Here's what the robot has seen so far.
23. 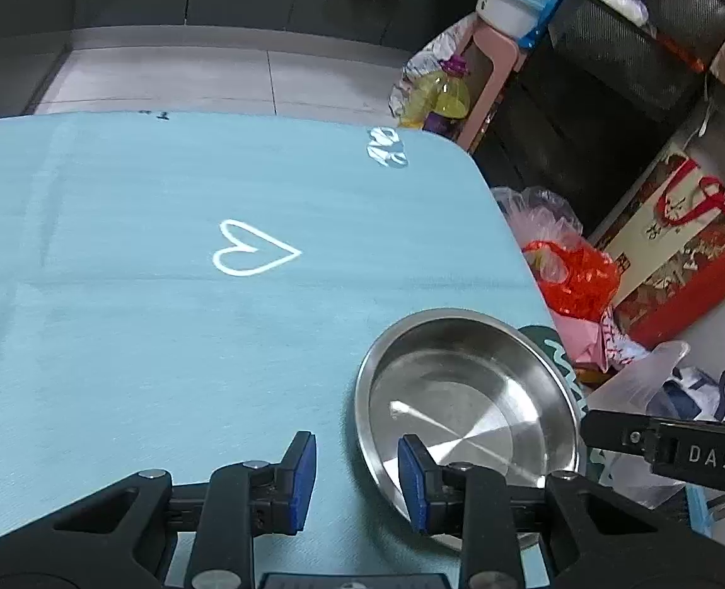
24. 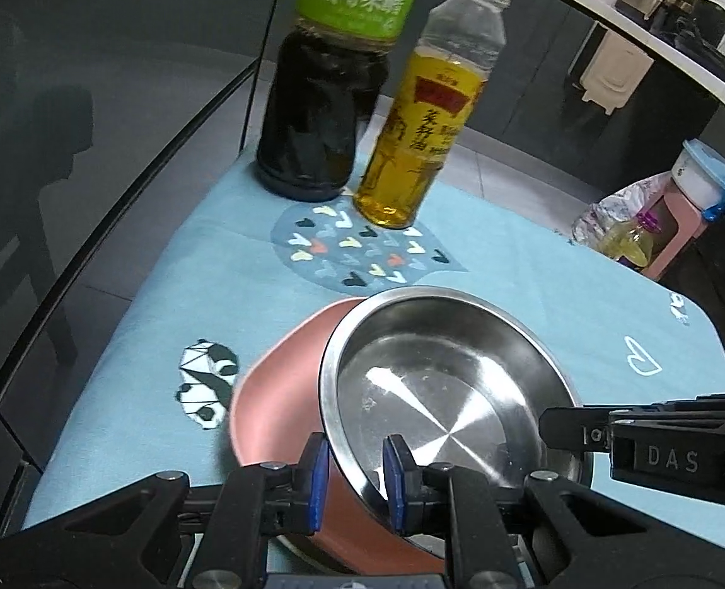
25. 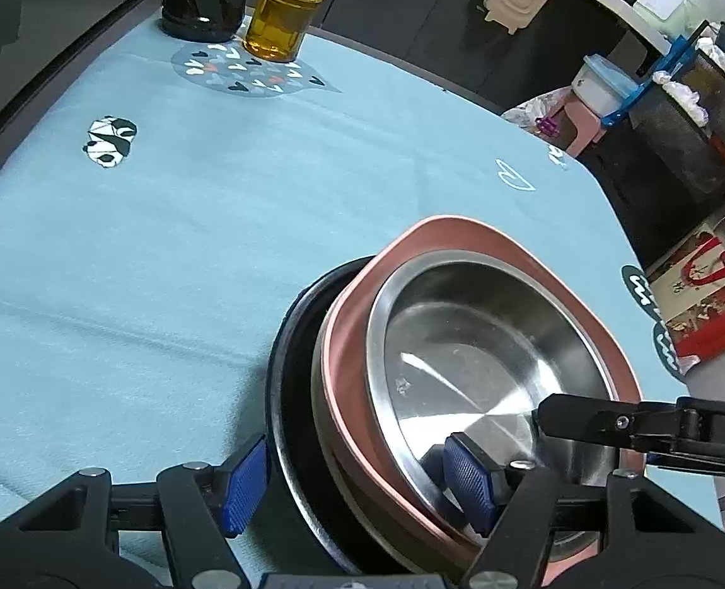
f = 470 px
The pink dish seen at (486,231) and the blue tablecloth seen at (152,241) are 0.17 m apart.
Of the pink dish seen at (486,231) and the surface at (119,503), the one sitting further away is the pink dish seen at (486,231).
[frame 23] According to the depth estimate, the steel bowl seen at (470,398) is 0.25 m from the camera.
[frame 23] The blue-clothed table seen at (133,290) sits 0.23 m from the camera.
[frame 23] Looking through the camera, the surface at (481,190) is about 0.38 m away.
